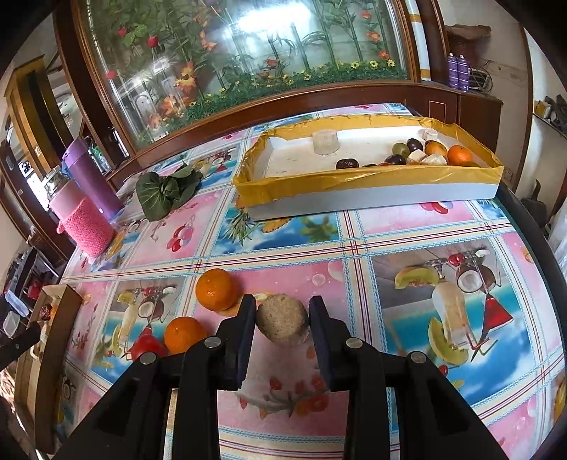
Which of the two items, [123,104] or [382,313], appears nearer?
[382,313]

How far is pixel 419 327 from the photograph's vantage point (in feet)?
0.371

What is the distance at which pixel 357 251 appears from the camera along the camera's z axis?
0.549 feet

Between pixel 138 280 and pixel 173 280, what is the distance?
65 millimetres

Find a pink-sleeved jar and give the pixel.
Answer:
(80, 216)

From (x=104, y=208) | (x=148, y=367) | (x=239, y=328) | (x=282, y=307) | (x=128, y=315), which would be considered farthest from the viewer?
(x=104, y=208)

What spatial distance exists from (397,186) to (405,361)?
0.492 ft

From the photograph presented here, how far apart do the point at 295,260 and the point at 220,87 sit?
49.13 inches

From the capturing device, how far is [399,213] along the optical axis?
0.596ft

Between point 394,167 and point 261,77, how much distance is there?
115.0cm

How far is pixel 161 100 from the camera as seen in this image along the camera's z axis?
951mm

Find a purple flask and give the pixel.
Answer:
(92, 177)

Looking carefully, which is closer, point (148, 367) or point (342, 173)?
point (148, 367)

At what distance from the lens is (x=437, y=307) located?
116mm

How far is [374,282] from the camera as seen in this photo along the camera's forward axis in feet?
0.478

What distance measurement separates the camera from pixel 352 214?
0.198 meters

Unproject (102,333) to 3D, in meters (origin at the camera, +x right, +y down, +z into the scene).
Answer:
(-0.210, 0.106, 0.177)

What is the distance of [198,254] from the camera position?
21.6cm

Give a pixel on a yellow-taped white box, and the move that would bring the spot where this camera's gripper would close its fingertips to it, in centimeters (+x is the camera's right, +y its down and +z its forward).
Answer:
(369, 184), offset (7.4, -8.7, 4.0)

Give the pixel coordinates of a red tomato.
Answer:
(148,345)

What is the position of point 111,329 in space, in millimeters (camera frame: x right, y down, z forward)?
(-191, 97, 178)
